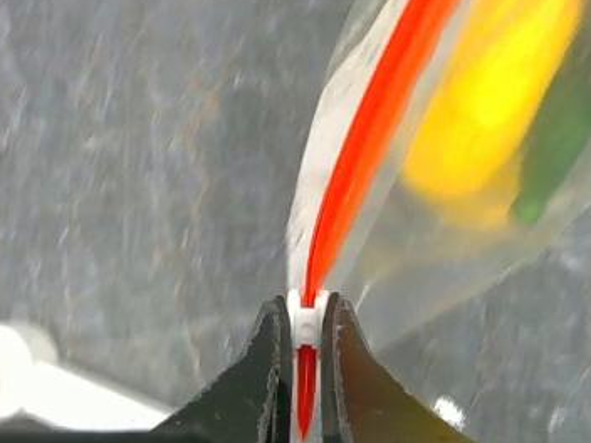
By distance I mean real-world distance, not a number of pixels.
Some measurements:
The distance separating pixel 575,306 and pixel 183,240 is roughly 8.6 inches.
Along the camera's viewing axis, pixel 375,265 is 13.9 inches out.
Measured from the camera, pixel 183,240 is 15.3 inches away.
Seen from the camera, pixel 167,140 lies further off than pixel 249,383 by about 11.8 inches.
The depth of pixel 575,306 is 12.8 inches.
